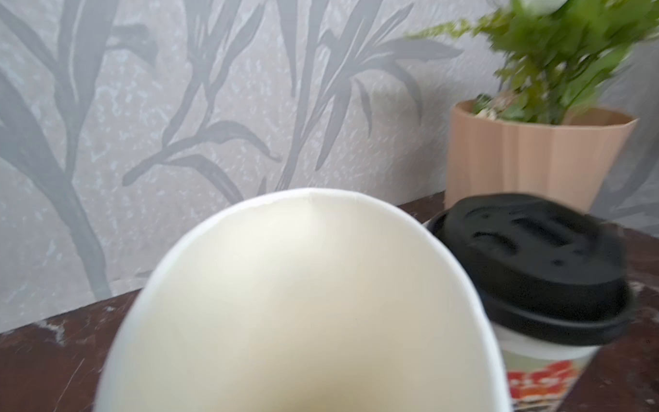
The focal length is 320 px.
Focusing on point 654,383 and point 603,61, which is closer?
point 654,383

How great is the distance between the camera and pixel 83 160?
35.2 centimetres

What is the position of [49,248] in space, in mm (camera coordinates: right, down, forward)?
(-327, 47, 355)

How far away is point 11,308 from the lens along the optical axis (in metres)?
0.346

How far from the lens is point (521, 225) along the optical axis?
16.8 cm

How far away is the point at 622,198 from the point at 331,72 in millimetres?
576

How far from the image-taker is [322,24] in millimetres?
475

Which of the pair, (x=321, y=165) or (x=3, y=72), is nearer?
(x=3, y=72)

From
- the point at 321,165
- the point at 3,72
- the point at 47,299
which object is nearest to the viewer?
the point at 3,72

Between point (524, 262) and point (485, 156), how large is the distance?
30.7 cm

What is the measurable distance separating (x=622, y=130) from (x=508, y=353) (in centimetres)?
35.2

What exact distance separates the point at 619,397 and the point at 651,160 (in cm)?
48.2

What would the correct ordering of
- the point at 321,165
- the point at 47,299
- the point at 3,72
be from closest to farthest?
1. the point at 3,72
2. the point at 47,299
3. the point at 321,165

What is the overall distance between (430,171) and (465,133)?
0.932 feet

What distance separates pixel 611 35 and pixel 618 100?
362 millimetres

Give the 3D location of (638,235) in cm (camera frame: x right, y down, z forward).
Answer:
(48.8, 4.7, 54.9)

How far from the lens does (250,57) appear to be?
1.412 feet

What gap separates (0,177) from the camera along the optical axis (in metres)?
0.314

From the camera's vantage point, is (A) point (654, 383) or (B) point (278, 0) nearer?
(A) point (654, 383)

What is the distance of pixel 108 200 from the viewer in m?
0.378

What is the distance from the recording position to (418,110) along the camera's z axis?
2.110 ft

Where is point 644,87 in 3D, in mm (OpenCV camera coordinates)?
(523, -182, 595)

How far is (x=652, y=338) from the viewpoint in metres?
0.356
